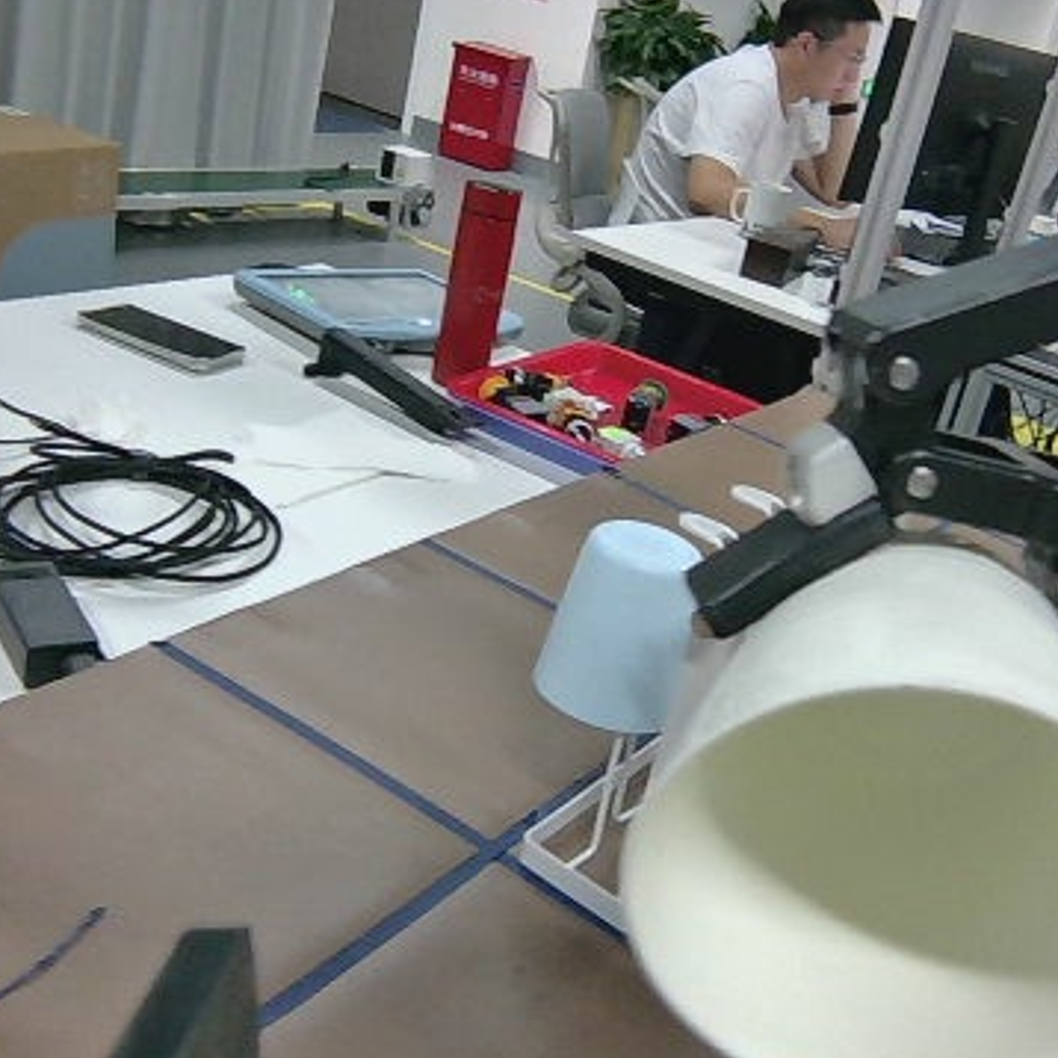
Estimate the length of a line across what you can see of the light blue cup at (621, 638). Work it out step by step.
Actual size ≈ 9.8 cm
Edge pixels: (588, 724), (663, 531)
Size in pixels = √((663 - 588)² + (724 - 531)²) = 207 px
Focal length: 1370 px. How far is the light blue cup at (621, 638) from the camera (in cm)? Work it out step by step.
Depth = focal length × actual size / size in pixels = 1370 × 9.8 / 207 = 64.9 cm
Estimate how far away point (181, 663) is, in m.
0.761
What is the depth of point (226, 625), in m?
0.807
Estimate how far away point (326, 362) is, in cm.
143.4
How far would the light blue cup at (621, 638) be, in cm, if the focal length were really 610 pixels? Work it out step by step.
Depth = focal length × actual size / size in pixels = 610 × 9.8 / 207 = 28.9 cm
